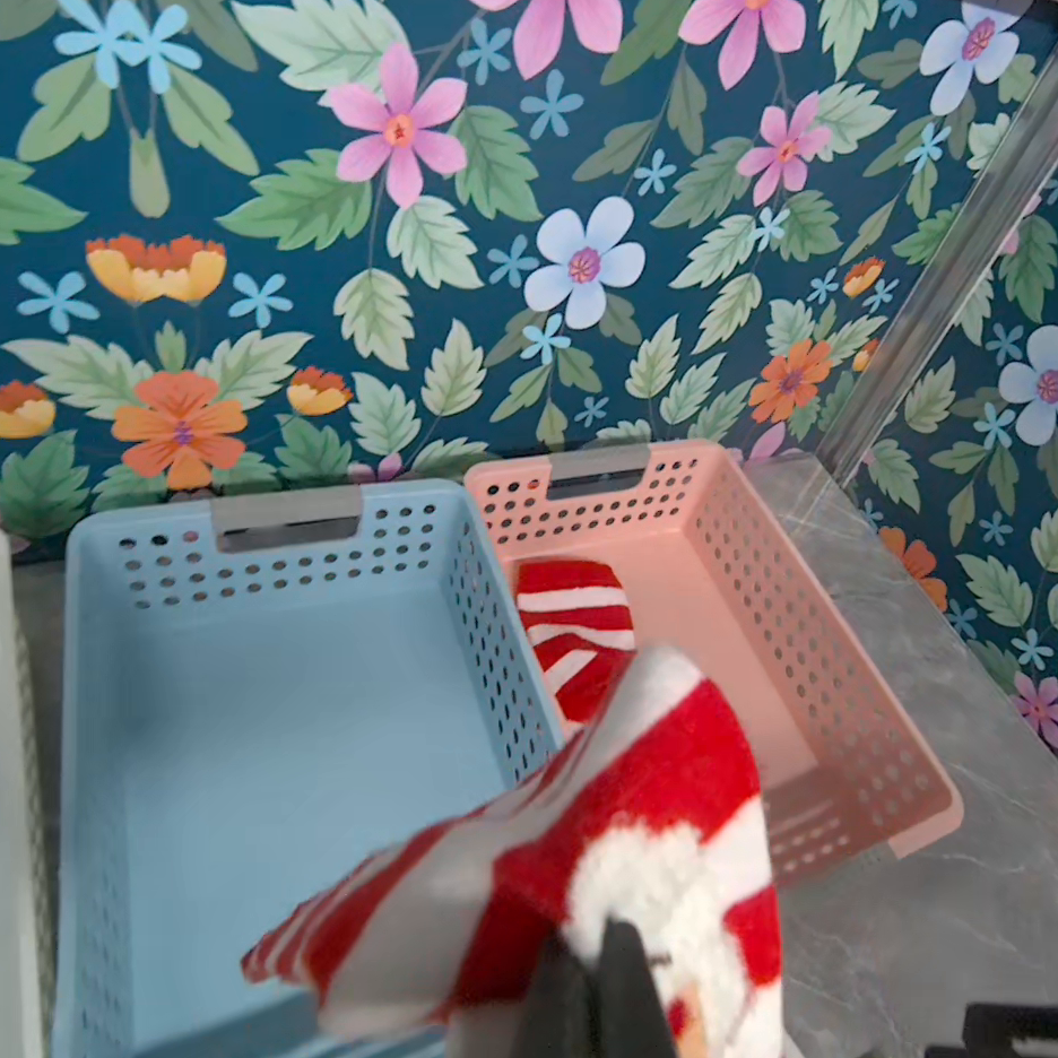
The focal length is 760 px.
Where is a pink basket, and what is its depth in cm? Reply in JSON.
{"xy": [661, 511], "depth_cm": 60.1}
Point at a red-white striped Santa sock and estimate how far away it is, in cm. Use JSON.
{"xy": [624, 831], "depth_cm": 9.0}
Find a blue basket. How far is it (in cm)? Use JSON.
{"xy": [308, 700], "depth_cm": 44.1}
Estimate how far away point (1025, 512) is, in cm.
65.7
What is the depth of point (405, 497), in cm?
45.7
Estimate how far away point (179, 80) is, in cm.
33.9
